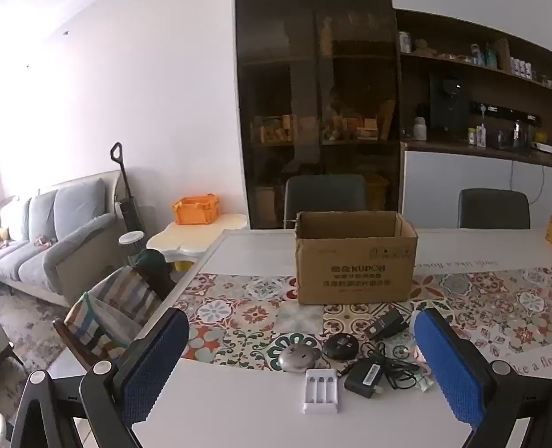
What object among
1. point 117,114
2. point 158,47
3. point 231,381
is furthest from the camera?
point 117,114

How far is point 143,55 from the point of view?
1.67 meters

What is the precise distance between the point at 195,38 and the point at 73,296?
200.0 centimetres

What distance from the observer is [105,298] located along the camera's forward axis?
1.721 ft

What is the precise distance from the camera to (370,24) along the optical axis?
42.43 inches

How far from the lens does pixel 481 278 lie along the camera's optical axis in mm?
531

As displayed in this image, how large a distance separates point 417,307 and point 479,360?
0.49 m

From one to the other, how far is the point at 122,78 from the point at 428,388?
2.54 m

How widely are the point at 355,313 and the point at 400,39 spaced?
149.9cm

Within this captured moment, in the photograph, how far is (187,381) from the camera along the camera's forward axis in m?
0.38

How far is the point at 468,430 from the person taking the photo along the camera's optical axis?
0.22m

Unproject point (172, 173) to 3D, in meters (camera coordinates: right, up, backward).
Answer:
(-0.788, 0.382, -1.945)

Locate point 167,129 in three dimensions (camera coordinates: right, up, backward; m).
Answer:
(-0.821, 0.700, -1.840)

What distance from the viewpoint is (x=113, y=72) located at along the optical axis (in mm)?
1749

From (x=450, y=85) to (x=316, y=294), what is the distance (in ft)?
5.08

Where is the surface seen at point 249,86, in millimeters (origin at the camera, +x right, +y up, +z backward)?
(-152, 728, -1317)

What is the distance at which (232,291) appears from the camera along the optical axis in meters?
0.62

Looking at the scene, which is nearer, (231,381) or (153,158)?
(231,381)

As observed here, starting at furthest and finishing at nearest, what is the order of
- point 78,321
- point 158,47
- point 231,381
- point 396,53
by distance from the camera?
point 158,47 → point 396,53 → point 78,321 → point 231,381

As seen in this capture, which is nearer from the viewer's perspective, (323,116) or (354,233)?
(354,233)

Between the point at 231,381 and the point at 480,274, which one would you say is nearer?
the point at 231,381

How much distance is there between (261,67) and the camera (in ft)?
4.14

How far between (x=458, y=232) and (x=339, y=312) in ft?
1.95
